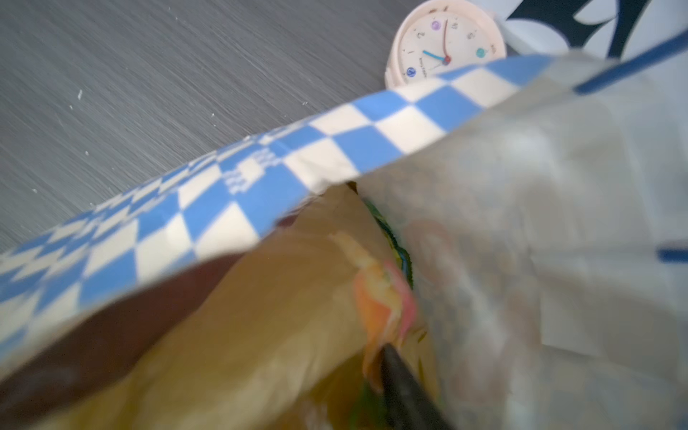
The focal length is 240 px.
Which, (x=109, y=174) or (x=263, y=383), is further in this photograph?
(x=109, y=174)

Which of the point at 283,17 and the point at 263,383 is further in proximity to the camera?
the point at 283,17

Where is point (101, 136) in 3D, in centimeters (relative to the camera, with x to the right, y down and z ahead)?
(-27.2, -9.1, 28.9)

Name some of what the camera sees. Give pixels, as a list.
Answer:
- pink-orange packet (375, 297)

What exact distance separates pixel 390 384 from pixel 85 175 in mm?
387

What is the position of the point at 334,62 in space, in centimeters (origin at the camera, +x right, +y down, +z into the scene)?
(0.7, -17.9, 29.7)

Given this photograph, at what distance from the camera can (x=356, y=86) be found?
0.971ft

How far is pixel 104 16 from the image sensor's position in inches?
11.60

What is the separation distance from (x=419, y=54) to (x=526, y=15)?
0.163 m

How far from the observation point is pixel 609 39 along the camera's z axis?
27.4cm

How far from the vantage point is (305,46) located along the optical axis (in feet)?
0.974

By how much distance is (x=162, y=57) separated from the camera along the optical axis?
294 millimetres

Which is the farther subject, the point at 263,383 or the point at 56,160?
the point at 56,160

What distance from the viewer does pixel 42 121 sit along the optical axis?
28.9 cm

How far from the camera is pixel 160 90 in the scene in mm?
292

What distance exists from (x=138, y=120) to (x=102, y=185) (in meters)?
0.084

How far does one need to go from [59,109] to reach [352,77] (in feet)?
1.163

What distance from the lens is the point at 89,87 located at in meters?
0.291
